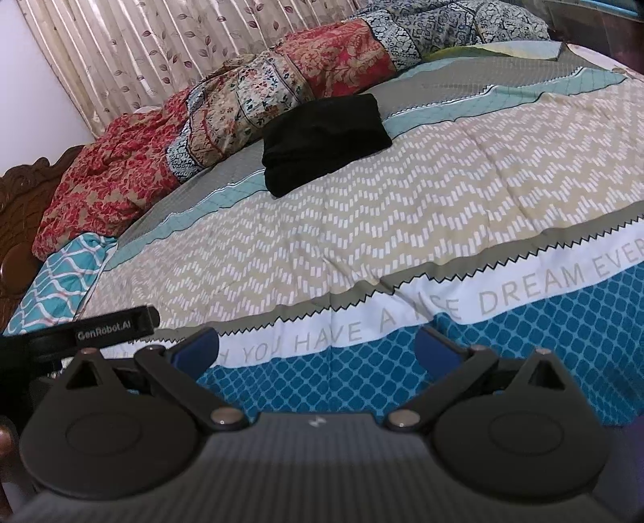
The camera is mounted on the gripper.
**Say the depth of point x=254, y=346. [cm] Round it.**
29 cm

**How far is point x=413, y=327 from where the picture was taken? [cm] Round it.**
22 cm

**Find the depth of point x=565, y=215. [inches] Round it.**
8 in

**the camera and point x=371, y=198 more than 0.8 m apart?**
nope

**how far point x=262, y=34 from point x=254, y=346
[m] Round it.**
1.30 m

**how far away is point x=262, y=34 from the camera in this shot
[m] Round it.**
1.02 m

